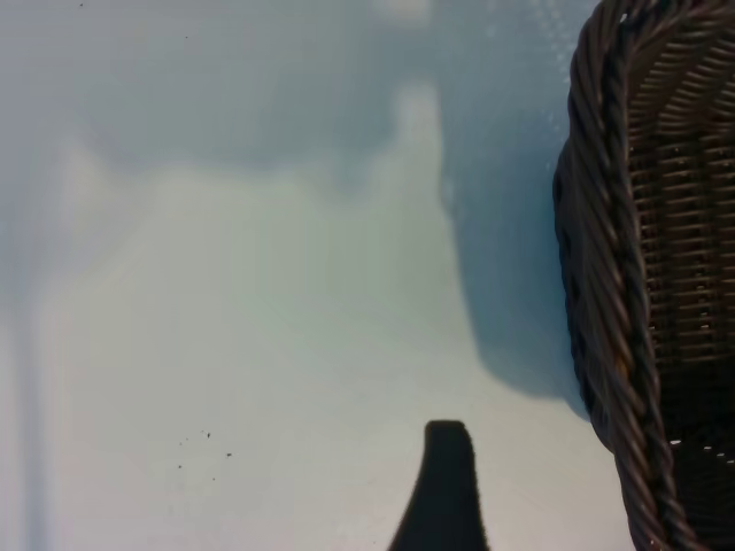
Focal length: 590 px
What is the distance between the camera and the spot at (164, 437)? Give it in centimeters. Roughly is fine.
about 28 cm
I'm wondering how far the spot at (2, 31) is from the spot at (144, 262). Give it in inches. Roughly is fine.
about 5 in
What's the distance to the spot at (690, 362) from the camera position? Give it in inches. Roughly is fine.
about 12 in
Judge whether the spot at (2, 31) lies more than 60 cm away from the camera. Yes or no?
no
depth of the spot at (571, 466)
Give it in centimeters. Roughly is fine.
about 31 cm
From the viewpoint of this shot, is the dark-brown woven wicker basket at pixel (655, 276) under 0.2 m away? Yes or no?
no
